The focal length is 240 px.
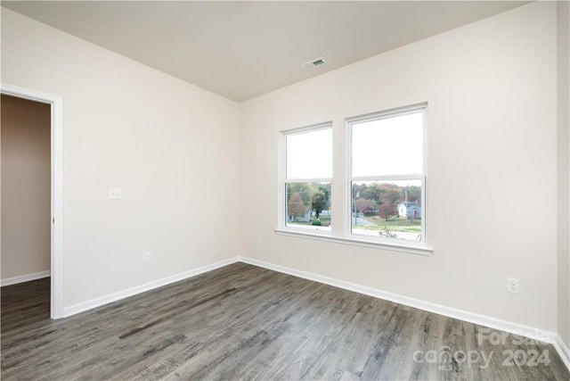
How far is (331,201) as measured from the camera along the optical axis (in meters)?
3.21

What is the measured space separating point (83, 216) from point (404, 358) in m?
3.27

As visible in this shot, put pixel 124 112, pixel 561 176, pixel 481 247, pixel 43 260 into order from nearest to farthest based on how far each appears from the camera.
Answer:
pixel 561 176 → pixel 481 247 → pixel 124 112 → pixel 43 260

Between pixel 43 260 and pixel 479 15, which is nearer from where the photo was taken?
pixel 479 15

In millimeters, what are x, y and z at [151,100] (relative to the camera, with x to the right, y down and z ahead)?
(-1723, -1164, 3064)

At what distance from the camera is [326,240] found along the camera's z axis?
3203mm

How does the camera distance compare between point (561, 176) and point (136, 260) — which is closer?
point (561, 176)

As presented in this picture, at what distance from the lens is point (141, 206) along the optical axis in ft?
9.77

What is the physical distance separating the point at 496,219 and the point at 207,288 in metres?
3.22

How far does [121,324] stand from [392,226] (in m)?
2.98

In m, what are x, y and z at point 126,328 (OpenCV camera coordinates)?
(-1.45, 1.26, 2.16)

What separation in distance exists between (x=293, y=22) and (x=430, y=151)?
6.16 ft

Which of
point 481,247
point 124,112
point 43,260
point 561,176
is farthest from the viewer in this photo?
point 43,260

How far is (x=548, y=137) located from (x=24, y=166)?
19.8 ft

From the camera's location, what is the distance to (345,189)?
308cm

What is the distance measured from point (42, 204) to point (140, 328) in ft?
9.21

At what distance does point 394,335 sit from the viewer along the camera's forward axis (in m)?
2.04

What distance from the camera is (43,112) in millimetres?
3482

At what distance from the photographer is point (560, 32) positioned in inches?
74.1

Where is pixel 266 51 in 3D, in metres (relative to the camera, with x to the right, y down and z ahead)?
(-0.21, -1.59, 2.71)

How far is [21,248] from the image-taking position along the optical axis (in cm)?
329

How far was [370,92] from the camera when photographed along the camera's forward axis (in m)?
2.84

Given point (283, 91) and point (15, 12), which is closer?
point (15, 12)
